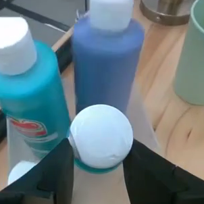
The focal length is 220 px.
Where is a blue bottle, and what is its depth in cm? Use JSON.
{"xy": [107, 50], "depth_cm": 12.7}
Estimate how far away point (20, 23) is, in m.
0.119
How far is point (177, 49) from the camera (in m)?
0.319
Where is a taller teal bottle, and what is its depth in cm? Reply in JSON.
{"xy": [28, 87], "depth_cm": 13.0}
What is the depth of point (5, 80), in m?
0.130
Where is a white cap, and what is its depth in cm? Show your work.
Location: (99, 136)
Opposite edges: (92, 105), (110, 171)
Apparent span = √((110 − 92)² + (171 − 105)²) = 68 px
True span ≈ 2.9 cm
Depth = focal length × true span ÷ apparent span = 220 × 2.9 ÷ 68 = 9.4 cm
